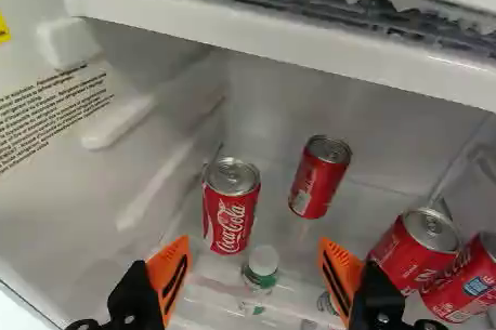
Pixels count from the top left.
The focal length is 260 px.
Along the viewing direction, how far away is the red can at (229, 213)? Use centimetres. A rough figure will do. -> 25
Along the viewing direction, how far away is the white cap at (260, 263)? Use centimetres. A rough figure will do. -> 34
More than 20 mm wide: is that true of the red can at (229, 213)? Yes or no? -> Yes.
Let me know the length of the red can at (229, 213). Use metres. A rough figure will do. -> 0.11
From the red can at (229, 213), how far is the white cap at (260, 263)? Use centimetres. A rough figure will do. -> 12
